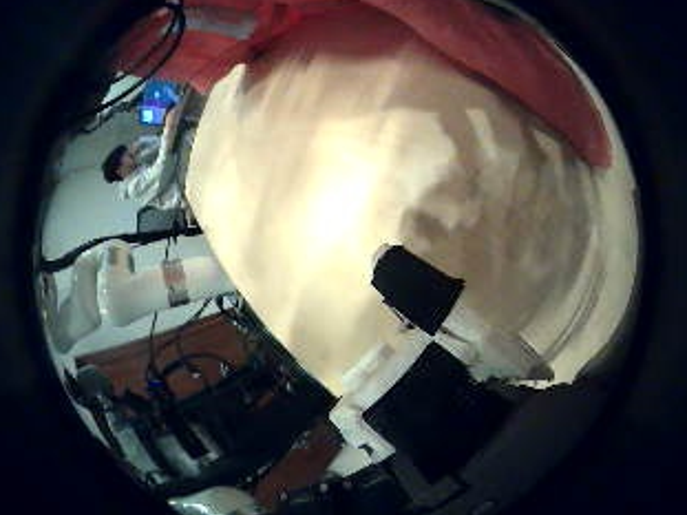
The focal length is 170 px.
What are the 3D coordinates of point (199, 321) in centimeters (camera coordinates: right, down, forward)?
(-129.7, 60.3, 114.4)

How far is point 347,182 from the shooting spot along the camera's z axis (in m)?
0.13

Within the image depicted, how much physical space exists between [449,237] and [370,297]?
0.08m

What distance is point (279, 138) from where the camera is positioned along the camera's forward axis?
0.16 metres

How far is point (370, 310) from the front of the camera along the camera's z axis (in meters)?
0.14

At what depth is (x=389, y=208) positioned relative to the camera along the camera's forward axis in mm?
117

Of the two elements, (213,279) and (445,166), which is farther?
(213,279)

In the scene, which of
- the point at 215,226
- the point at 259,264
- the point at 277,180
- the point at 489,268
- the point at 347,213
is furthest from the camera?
the point at 215,226

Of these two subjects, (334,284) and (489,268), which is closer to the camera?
(489,268)

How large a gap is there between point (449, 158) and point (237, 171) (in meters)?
0.28

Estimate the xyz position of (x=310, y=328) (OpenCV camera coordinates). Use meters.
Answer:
(-0.037, 0.081, 0.180)

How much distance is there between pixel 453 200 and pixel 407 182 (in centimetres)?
3.4

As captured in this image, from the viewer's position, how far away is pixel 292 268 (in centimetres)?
17.8

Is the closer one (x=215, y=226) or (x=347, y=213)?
(x=347, y=213)

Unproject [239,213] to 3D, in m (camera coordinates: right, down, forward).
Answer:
(-0.158, -0.066, 0.221)

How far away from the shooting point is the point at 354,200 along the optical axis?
130mm

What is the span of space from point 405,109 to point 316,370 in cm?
28.7

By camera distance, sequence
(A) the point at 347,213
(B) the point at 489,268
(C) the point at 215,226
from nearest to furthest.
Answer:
(B) the point at 489,268 < (A) the point at 347,213 < (C) the point at 215,226

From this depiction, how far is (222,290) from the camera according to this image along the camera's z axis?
30.6 centimetres

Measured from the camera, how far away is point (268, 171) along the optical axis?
0.18 meters

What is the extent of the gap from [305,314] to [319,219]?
106 millimetres

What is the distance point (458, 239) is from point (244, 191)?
0.860 ft

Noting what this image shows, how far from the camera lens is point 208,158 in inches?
10.96
